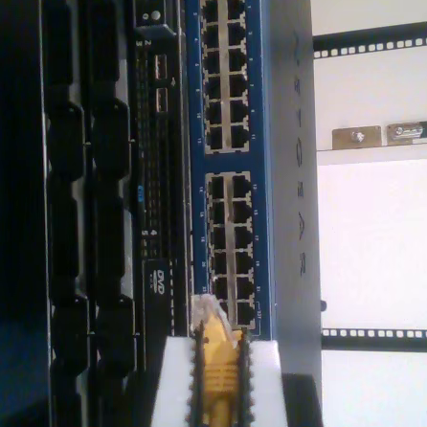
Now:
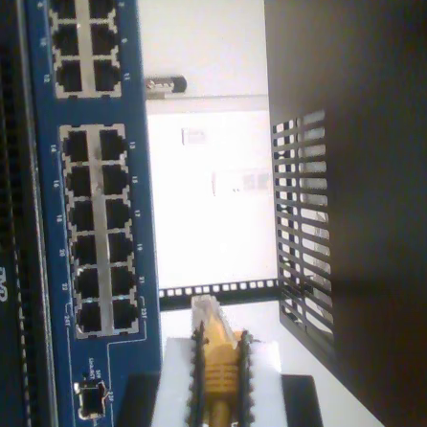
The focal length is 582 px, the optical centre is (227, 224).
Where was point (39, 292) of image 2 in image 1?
[184, 291]
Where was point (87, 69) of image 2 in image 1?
[226, 132]
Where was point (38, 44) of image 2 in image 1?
[195, 117]
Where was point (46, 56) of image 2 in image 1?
[200, 125]
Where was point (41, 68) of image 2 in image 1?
[196, 134]
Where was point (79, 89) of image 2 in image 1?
[221, 147]
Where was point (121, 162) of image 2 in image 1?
[246, 199]
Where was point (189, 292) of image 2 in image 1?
[400, 335]
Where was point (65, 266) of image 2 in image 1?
[205, 274]
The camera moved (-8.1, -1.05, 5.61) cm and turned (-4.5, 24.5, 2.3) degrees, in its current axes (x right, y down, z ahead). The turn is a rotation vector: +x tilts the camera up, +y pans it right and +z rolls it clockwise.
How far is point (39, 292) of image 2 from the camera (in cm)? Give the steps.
Match in image 1: (184, 291)
Lens distortion: small
Corrected for the turn = (184, 291) rotated by (4.5, -24.5, -2.3) degrees = (-88, 258)
Parallax in x = -88 - 39 = -127 px
Pixels from centre = -88 - 227 = -315 px
Depth = (focal length * move right - pixels from centre * move ahead) / parallax = (582 * (-8.1) - (-315) * 5.61) / (-127) = (-4714.2 - (-1767.15)) / (-127) = -2947.05 / (-127) = 23.2 cm
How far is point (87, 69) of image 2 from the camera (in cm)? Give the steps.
Match in image 1: (226, 132)
Lens distortion: small
Corrected for the turn = (226, 132) rotated by (4.5, -24.5, -2.3) degrees = (-47, 77)
Parallax in x = -47 - 87 = -134 px
Pixels from centre = -47 - 227 = -274 px
Depth = (focal length * move right - pixels from centre * move ahead) / parallax = (582 * (-8.1) - (-274) * 5.61) / (-134) = (-4714.2 - (-1537.14)) / (-134) = -3177.06 / (-134) = 23.7 cm
